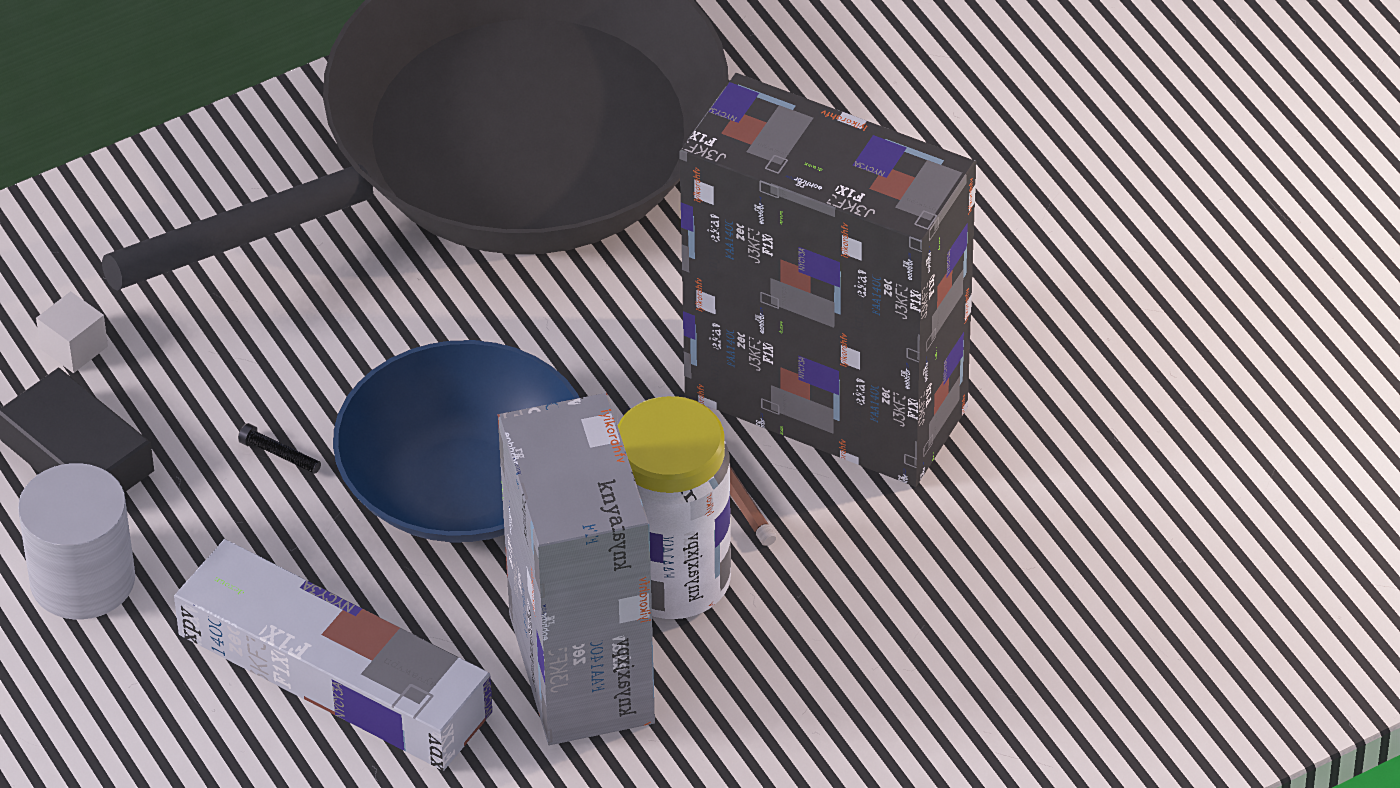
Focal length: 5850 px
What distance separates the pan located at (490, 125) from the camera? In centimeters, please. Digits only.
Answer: 349
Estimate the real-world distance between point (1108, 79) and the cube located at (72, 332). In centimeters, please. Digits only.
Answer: 64
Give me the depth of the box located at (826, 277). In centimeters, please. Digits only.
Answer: 321
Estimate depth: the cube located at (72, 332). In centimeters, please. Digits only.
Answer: 336
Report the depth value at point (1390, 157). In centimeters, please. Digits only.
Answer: 347
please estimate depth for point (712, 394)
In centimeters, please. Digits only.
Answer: 334
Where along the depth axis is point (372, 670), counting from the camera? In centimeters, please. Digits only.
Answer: 318
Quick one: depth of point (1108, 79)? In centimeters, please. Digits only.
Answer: 352
